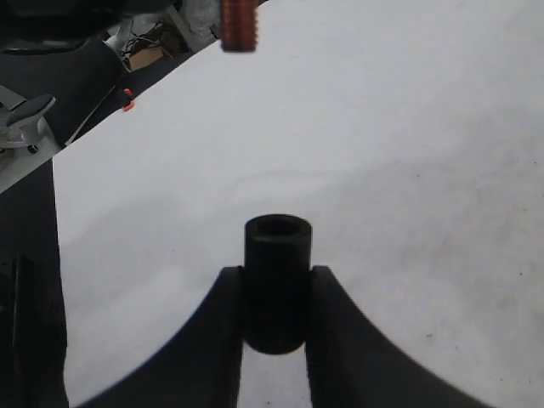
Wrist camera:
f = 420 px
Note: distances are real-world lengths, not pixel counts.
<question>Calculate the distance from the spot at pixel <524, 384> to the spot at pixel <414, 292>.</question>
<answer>6.3 centimeters</answer>
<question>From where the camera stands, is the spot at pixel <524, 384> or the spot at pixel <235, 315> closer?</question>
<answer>The spot at pixel <235, 315></answer>
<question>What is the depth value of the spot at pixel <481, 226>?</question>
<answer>23.4 centimeters</answer>
